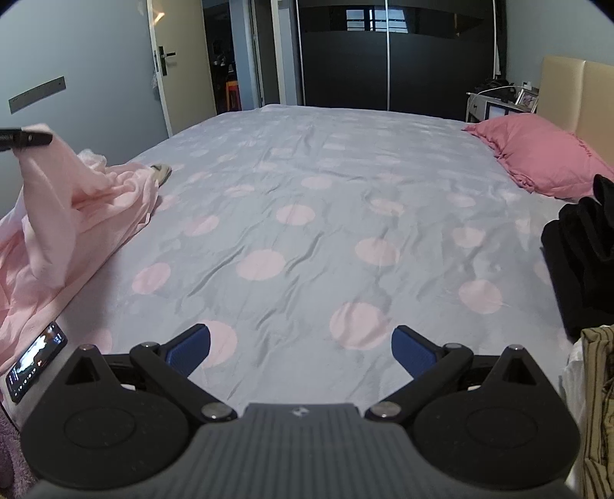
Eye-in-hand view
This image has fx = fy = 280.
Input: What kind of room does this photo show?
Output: It shows a bedroom.
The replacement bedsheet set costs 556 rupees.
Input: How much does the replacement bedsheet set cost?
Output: The replacement bedsheet set costs 556 rupees.
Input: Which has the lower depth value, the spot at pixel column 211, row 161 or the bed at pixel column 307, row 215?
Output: the bed at pixel column 307, row 215
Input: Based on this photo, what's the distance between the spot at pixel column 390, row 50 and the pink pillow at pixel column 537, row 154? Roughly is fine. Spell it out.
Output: one thousand six hundred forty-one millimetres
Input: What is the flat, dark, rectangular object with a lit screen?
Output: A smartphone
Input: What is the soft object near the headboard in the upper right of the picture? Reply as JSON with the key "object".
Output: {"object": "pillow"}
